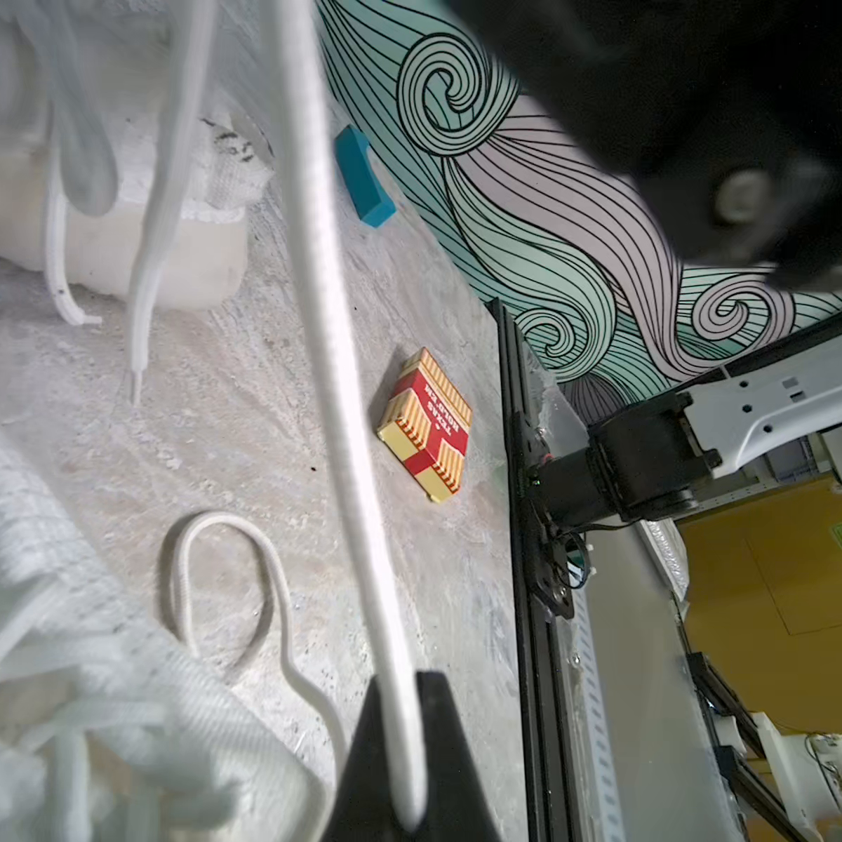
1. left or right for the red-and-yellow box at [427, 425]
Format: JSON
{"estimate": "right"}
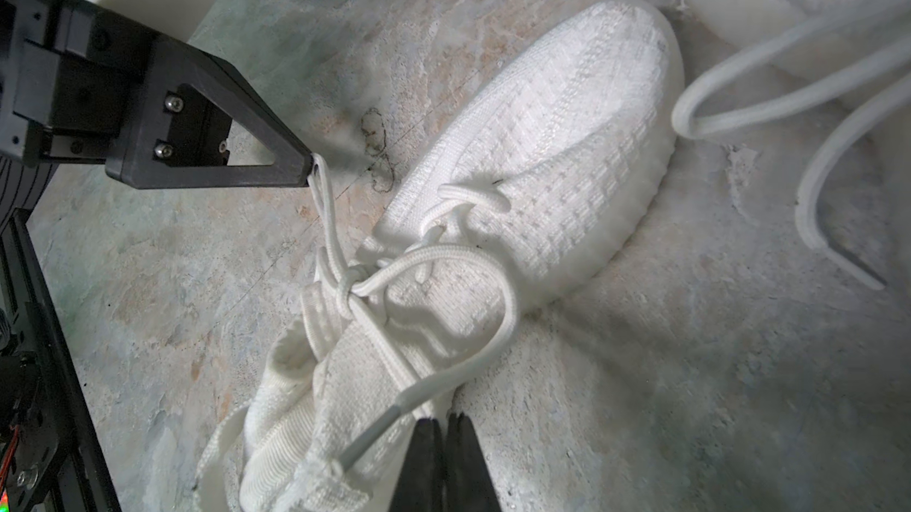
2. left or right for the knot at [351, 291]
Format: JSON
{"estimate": "left"}
